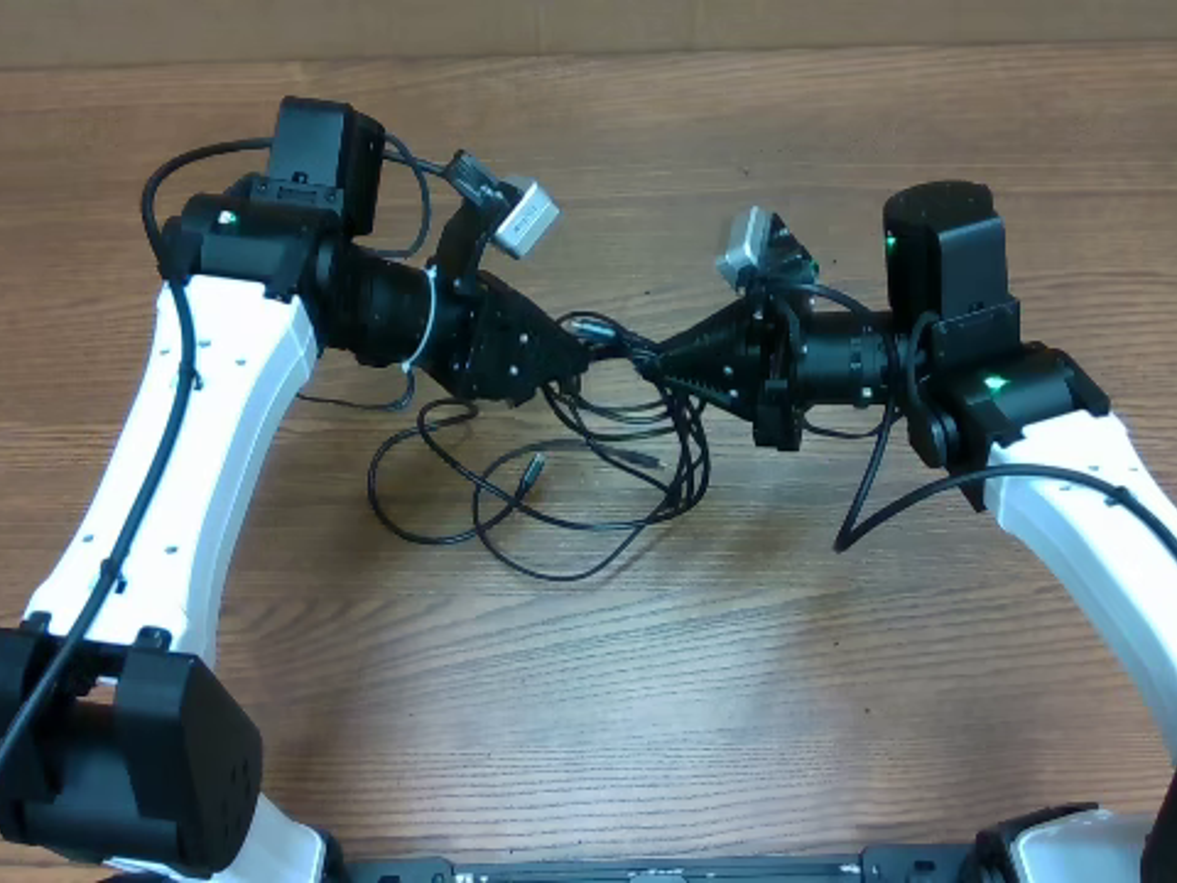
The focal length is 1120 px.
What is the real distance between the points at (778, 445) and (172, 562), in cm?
36.8
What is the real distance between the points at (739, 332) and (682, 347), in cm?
3.8
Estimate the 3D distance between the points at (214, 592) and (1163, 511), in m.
0.419
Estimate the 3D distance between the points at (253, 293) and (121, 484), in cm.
10.6
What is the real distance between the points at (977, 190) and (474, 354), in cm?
29.2
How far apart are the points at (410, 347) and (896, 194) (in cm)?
28.7
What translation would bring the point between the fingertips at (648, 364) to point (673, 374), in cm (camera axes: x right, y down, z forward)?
1.5, 0.7, -0.6
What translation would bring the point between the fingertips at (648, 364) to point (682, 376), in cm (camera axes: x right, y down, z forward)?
2.2, 0.8, -0.6
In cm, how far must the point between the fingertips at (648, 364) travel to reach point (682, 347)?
2.8
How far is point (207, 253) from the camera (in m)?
0.520
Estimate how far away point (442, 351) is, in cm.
64.9
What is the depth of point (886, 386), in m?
0.654
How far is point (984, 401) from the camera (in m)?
0.569
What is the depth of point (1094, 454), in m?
0.532
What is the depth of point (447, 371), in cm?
65.3
